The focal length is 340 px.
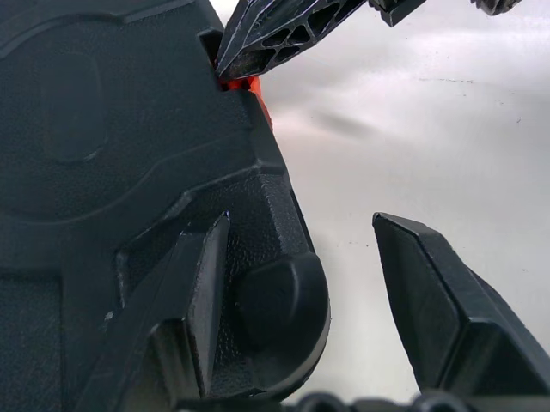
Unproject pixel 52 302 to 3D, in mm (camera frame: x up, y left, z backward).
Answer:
(-30, 70, -105)

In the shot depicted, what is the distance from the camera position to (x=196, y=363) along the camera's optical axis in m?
0.066

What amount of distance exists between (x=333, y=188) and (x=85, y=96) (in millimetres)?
122

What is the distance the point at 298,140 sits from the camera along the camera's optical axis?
0.196m

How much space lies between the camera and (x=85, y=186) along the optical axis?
0.121m

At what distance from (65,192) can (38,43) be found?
0.248ft

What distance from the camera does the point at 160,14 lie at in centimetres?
14.9

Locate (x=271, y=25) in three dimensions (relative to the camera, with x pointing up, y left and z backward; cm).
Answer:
(6.4, 0.1, -11.8)

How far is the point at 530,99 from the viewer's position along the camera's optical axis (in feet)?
0.649

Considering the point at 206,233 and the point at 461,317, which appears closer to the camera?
the point at 461,317

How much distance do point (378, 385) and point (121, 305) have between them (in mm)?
103

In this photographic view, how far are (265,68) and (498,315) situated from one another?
110 mm

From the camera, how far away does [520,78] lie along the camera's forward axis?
205 millimetres

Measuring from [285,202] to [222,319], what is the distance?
4.2 centimetres

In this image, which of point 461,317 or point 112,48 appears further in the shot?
point 112,48

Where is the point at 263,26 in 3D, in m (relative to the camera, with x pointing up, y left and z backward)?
(0.065, 0.004, -0.120)

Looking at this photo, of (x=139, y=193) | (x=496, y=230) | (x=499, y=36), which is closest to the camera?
(x=139, y=193)

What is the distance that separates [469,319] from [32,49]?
0.186 metres

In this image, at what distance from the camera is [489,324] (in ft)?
0.199

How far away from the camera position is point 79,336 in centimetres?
9.9

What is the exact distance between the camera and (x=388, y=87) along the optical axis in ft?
0.682

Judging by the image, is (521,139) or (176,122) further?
(521,139)

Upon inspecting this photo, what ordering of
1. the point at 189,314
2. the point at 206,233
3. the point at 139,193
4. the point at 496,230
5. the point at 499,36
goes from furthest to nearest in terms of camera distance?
the point at 499,36 > the point at 496,230 > the point at 139,193 > the point at 206,233 > the point at 189,314
